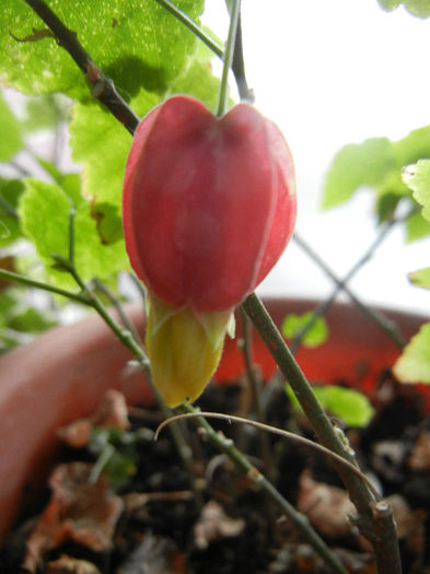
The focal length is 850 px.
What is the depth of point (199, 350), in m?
0.121
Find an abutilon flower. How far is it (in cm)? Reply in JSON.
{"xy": [201, 229], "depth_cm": 11.2}
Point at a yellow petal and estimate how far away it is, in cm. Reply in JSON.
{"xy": [183, 349], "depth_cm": 12.1}
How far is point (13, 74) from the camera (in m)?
0.146
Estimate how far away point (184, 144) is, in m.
0.115
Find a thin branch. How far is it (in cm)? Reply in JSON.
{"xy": [279, 433], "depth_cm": 13.2}
